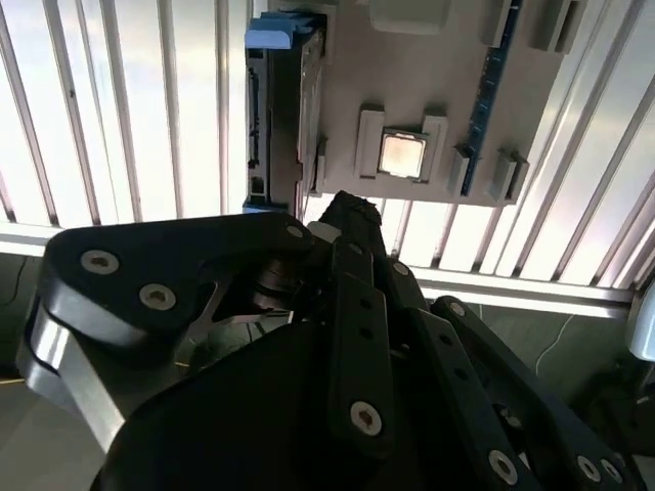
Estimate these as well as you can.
Q: Find the depth of the point at (405, 307). Write numbers in words.
A: eleven centimetres
Q: How much distance separates the camera from the point at (235, 98)? Write numbers in words.
A: thirty-one centimetres
Q: Can you tell me which is farther away, the point at (573, 106) or the point at (600, 259)?
A: the point at (600, 259)
Q: Estimate how far the point at (237, 188) lies from the point at (573, 106) in the physical scene. Write numbers in words.
A: twenty-eight centimetres
